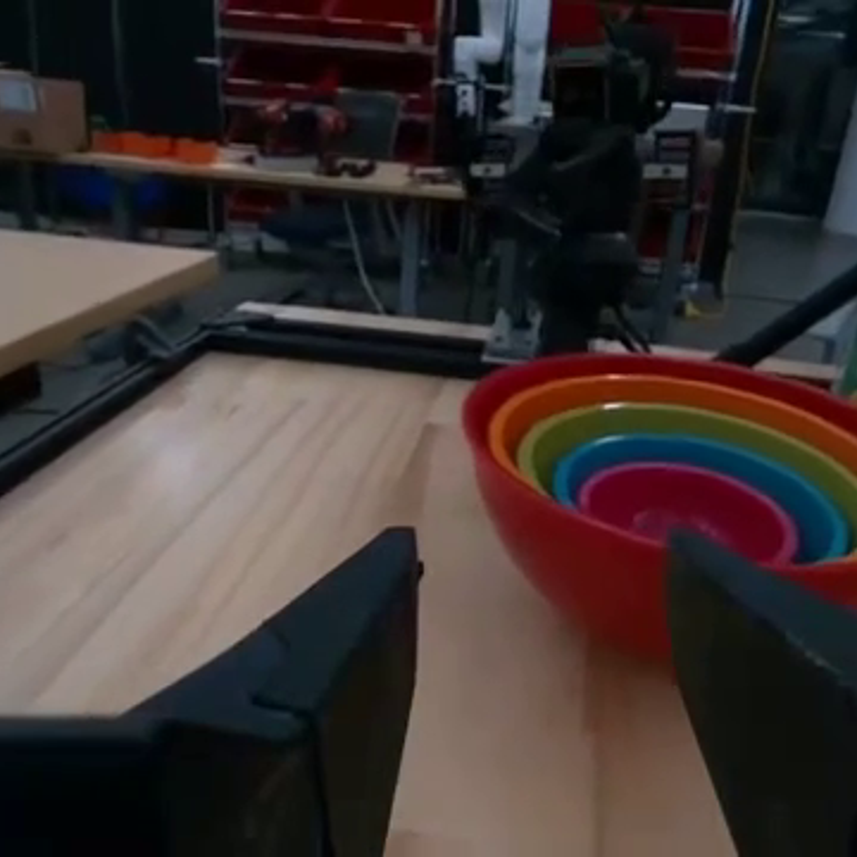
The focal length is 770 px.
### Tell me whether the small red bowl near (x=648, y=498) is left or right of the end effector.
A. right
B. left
A

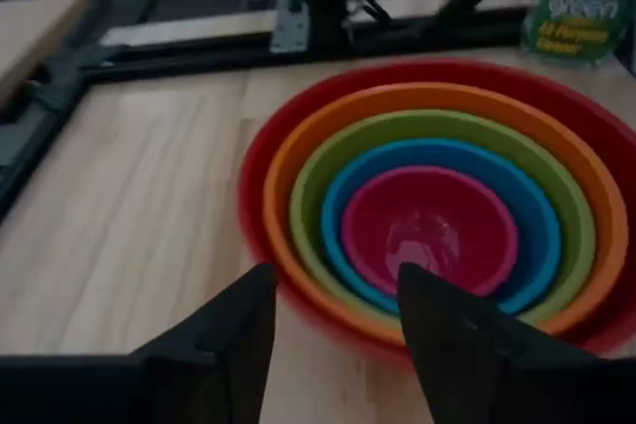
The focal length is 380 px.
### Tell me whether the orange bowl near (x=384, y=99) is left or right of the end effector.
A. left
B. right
B

